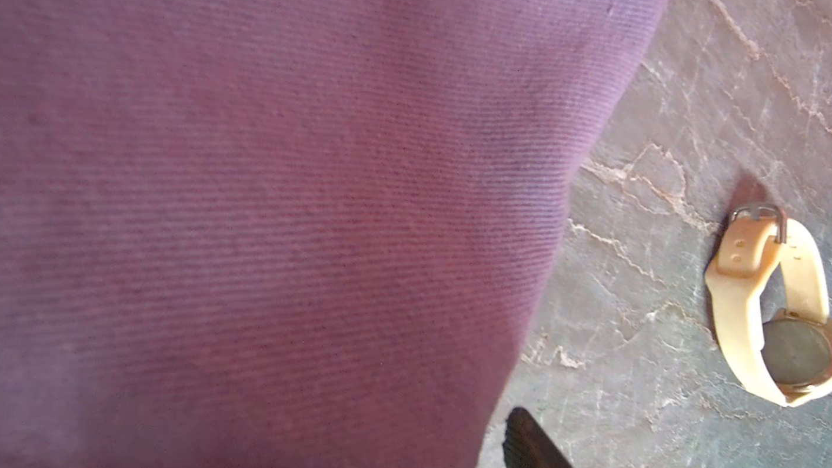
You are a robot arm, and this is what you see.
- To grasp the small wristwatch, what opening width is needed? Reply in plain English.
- Around 0.049 m, I'd say.
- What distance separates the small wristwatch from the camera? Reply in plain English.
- The depth is 0.162 m.
